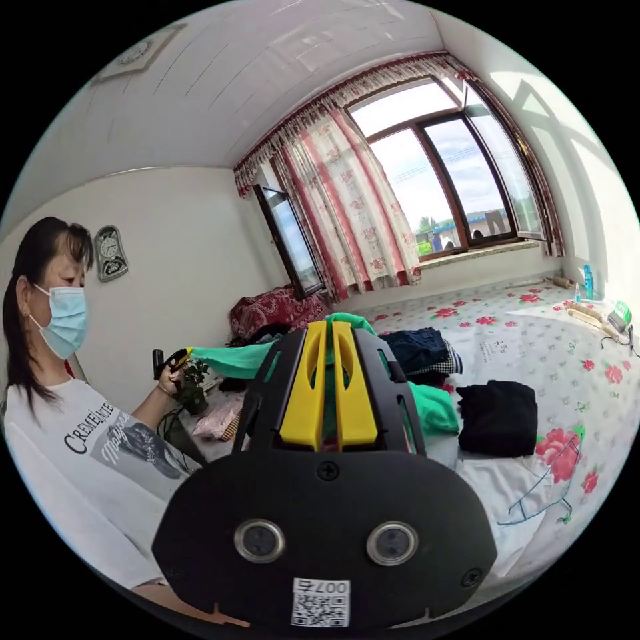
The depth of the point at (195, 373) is 4.0 feet.
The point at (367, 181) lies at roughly 5.1 feet from the camera.
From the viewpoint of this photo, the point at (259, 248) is 7.7 feet away.
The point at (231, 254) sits 6.6 feet from the camera.
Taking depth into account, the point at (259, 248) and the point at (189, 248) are 3.1 feet apart.
